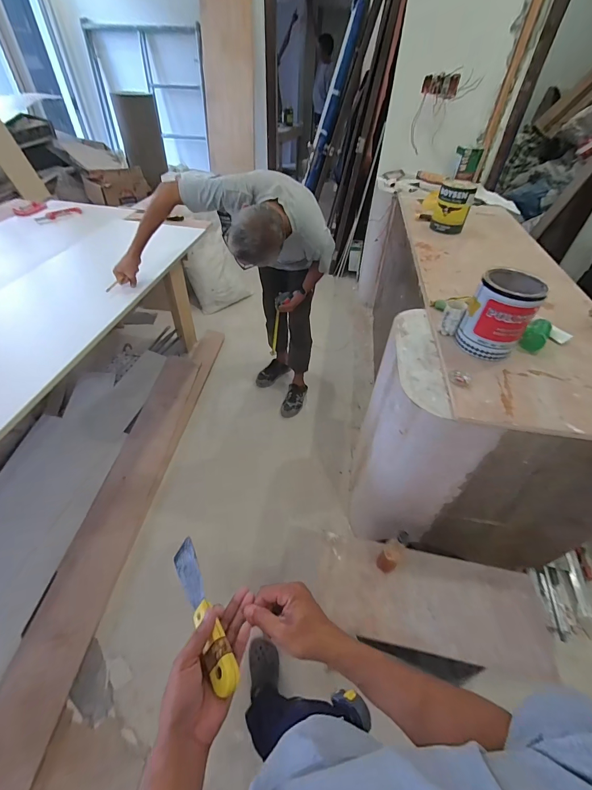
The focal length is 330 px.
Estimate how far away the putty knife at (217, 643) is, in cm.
43.3
